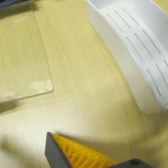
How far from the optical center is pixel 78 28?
0.665ft

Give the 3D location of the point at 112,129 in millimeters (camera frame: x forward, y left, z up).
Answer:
(168, -34, -52)

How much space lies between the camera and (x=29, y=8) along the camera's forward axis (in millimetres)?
218

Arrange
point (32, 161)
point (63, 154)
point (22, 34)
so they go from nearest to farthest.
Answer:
point (63, 154) < point (32, 161) < point (22, 34)

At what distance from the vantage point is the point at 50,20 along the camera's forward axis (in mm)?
210

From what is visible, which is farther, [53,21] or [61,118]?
[53,21]

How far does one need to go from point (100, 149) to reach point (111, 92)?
0.07m

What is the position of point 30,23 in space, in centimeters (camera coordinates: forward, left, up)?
(21.1, 6.9, 9.7)

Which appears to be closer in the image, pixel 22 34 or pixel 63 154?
pixel 63 154

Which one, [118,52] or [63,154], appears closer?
[63,154]

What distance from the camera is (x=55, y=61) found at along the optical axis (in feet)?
0.63

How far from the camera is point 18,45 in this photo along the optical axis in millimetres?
200

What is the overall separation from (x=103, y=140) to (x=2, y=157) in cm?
11.2

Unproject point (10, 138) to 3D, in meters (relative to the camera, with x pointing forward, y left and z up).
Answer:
(0.166, 0.076, -0.072)

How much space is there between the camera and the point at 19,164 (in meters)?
0.16

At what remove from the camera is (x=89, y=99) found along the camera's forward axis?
17.7cm

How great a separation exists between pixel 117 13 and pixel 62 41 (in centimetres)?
8.5

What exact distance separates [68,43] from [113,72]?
6.7 centimetres

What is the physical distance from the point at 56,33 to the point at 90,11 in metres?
0.06

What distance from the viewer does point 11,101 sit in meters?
0.18

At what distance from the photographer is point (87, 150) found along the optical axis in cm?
12.1

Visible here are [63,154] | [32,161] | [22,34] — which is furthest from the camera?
[22,34]

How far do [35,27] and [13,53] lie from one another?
5.2 cm
